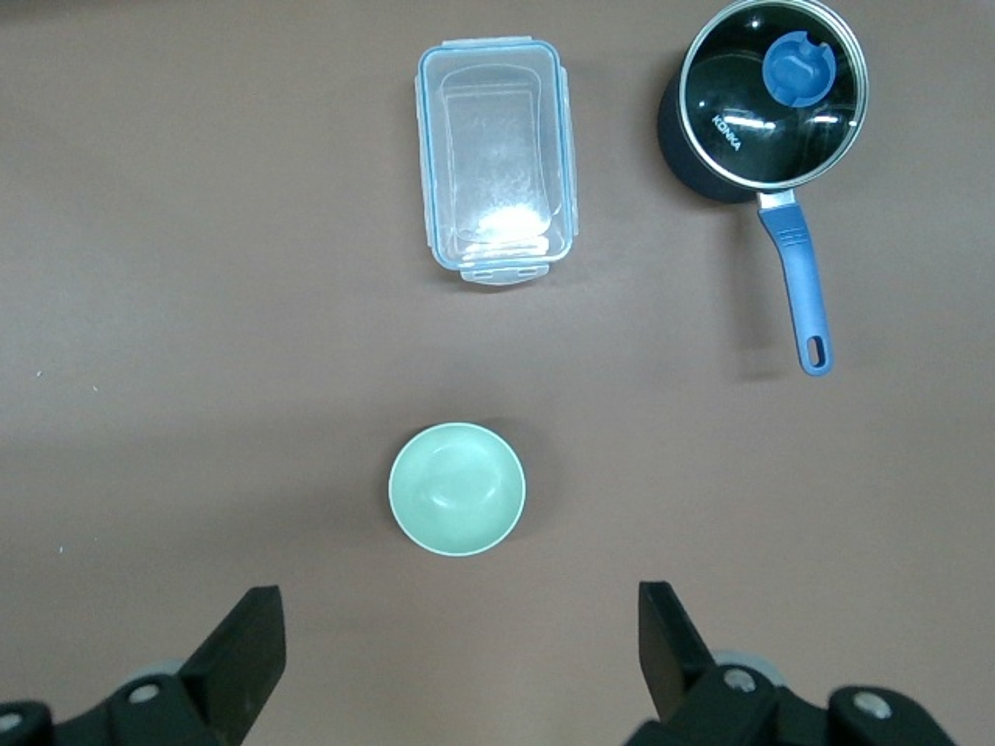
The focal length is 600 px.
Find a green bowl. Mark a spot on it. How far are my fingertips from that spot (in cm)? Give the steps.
Where the fingertips would meet: at (461, 594), depth ≈ 16.4 cm
Green bowl: at (457, 477), depth ≈ 63.2 cm
Forward = object depth - fingertip depth = 63.2 - 16.4 = 46.8 cm
Right of the fingertips ≈ -3.5 cm
Down from the fingertips ≈ 4.8 cm
Distance = √(forward² + right² + down²) = √(46.8² + (-3.5)² + 4.8²) = 47.2 cm
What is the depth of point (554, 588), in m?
0.651
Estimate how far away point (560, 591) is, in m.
0.651
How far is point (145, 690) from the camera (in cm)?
10.4
